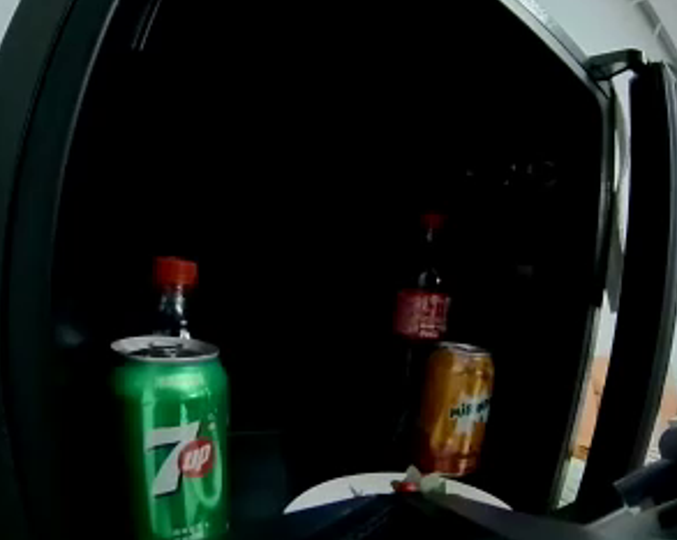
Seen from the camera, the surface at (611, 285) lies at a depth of 9.5 in.
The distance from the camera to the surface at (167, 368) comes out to 5.6 in.
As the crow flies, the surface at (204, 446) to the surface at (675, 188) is 13.1 in.
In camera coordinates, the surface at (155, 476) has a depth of 5.1 in.
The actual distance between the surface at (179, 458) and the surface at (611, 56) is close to 16.0 in.
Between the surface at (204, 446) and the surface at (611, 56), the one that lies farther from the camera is the surface at (611, 56).
